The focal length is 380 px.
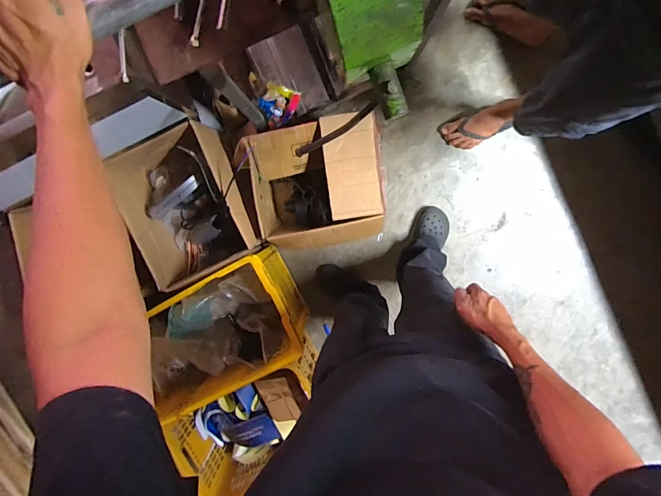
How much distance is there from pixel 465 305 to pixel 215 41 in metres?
0.571

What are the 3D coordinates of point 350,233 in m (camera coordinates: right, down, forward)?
(0.059, -0.041, 1.109)

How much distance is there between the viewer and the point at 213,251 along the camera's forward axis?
126.4 centimetres

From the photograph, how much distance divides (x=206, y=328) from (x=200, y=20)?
0.891 m

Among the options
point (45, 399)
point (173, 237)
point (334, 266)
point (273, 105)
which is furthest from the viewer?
point (334, 266)

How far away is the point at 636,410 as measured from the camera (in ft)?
4.463

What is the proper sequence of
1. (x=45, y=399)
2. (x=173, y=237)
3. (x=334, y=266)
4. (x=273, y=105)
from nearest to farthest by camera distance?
(x=45, y=399) → (x=273, y=105) → (x=173, y=237) → (x=334, y=266)

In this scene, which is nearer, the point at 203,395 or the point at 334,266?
the point at 203,395

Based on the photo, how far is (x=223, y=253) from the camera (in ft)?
4.201

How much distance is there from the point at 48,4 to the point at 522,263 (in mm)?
1402

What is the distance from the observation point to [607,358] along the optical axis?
53.48 inches

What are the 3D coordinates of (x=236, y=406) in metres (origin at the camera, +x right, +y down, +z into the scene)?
(-0.321, 0.542, 1.292)

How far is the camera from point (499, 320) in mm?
592

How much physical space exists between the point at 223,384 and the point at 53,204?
0.999m

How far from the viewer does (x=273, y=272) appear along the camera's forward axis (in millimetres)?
1238

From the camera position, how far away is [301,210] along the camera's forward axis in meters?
1.240

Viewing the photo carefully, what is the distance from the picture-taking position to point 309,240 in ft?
3.625

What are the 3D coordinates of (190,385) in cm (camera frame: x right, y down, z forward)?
(-44.4, 43.6, 120.2)

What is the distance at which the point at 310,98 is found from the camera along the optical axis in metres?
1.127

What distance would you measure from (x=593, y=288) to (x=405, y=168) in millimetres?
790

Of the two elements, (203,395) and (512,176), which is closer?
(203,395)

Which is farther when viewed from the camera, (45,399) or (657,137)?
(657,137)

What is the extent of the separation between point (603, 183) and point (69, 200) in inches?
61.70
